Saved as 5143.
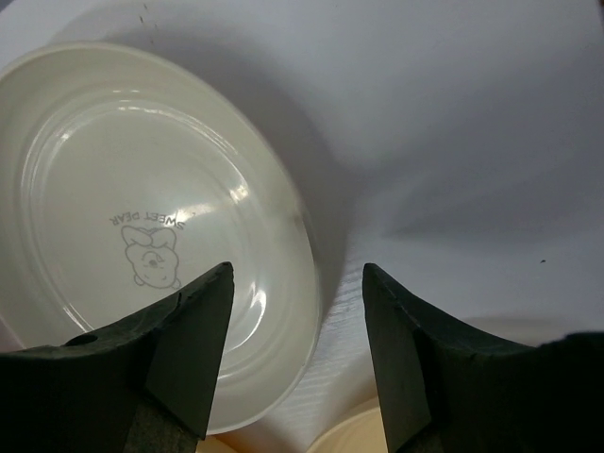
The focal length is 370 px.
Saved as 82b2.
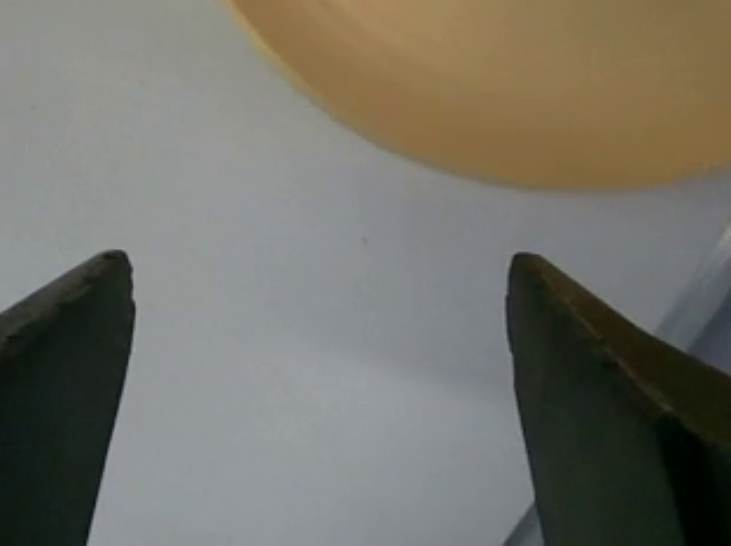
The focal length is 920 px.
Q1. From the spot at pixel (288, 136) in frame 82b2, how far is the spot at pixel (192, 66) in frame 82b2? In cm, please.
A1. 3.1 cm

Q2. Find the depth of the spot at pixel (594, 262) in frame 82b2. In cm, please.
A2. 26.9 cm

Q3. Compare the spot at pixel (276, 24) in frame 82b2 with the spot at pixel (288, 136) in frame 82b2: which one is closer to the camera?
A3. the spot at pixel (276, 24) in frame 82b2

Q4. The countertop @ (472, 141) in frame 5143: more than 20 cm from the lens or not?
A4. no

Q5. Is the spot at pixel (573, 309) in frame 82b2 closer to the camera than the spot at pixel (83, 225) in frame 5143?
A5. yes

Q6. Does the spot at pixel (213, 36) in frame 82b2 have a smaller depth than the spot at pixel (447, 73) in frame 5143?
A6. no

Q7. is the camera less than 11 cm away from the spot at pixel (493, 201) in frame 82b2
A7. no

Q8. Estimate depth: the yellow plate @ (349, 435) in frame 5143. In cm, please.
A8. 19.5 cm

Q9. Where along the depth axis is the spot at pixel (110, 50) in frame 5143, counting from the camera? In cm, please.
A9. 14.6 cm

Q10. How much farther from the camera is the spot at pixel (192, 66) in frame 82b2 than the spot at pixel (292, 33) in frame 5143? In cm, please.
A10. 7.2 cm

